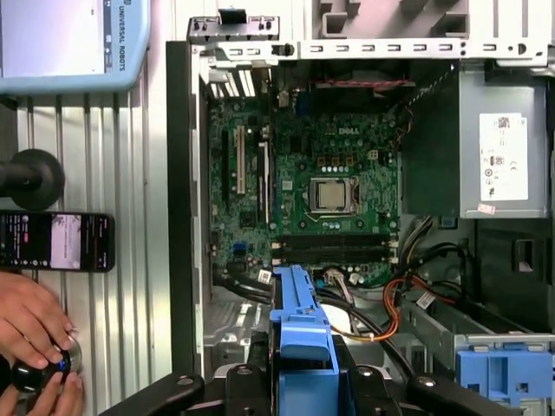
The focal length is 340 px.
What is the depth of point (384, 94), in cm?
33.5
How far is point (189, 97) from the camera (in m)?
0.292
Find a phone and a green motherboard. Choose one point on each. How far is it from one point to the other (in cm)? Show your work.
Phone: at (74, 242), depth ~ 45.3 cm
Green motherboard: at (301, 181), depth ~ 44.5 cm
Difference across the image ~ 31.2 cm
Depth difference = 45.3 - 44.5 = 0.8 cm
Total distance = sqrt(difference across the image**2 + depth difference**2) = sqrt(31.2**2 + 0.8**2) = 31.2 cm
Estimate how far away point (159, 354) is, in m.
0.470
